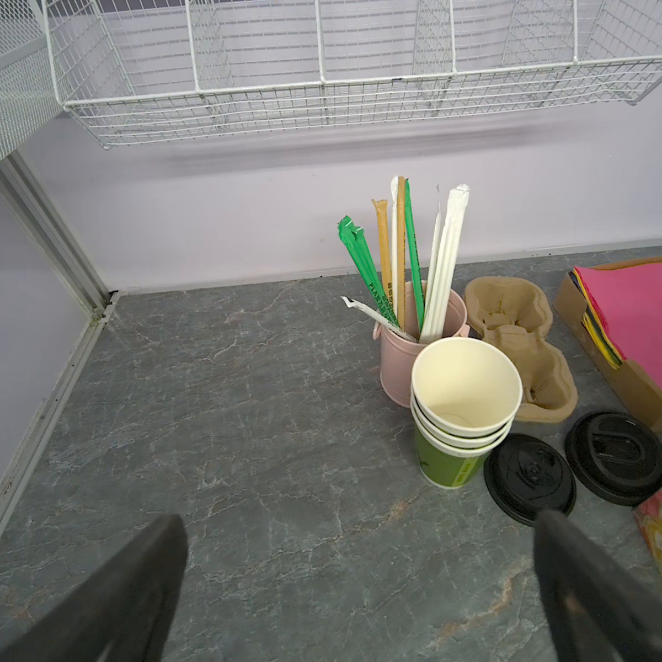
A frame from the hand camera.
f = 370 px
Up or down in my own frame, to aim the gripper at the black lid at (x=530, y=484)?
down
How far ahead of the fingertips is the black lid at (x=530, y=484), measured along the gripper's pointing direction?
~20.4 centimetres
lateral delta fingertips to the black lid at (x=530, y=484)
18.3 centimetres right
